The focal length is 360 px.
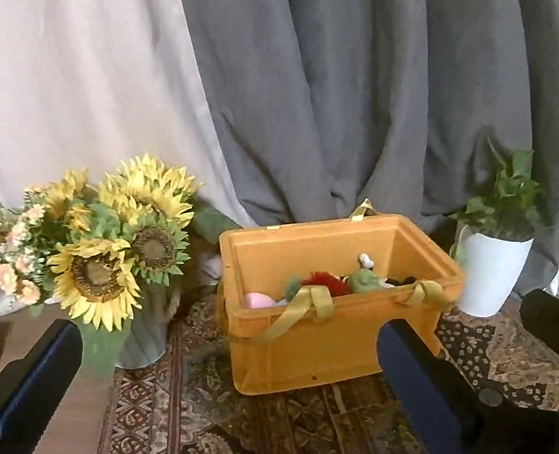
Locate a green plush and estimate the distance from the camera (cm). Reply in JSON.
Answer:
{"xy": [365, 281], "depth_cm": 48.0}

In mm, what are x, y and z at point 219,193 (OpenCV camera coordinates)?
(-92, -52, 541)

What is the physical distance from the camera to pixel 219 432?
14.33 inches

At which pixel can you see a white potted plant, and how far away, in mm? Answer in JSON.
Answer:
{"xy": [496, 255], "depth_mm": 470}

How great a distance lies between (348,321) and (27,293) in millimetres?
345

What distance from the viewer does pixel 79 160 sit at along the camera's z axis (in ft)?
1.477

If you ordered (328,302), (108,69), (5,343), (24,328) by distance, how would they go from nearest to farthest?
(328,302)
(108,69)
(5,343)
(24,328)

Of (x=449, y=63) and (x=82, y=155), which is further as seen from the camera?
(x=449, y=63)

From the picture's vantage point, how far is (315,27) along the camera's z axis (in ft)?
1.411

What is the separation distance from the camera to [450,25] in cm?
46.1

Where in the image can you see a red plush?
(324, 281)

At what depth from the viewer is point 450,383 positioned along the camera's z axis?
2.97 inches

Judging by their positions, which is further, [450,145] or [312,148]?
[450,145]

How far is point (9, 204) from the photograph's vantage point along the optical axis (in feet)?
1.400

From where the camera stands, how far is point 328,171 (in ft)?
1.811

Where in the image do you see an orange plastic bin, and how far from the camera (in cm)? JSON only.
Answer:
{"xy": [327, 337], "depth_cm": 40.1}

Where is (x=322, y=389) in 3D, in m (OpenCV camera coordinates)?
(0.060, 0.207, 0.424)

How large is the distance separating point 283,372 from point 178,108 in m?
0.371

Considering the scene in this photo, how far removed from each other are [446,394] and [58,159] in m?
0.518

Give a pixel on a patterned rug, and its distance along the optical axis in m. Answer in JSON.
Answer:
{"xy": [263, 453], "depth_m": 0.341}

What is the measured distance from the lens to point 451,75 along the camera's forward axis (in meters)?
0.503

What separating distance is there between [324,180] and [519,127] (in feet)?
1.149
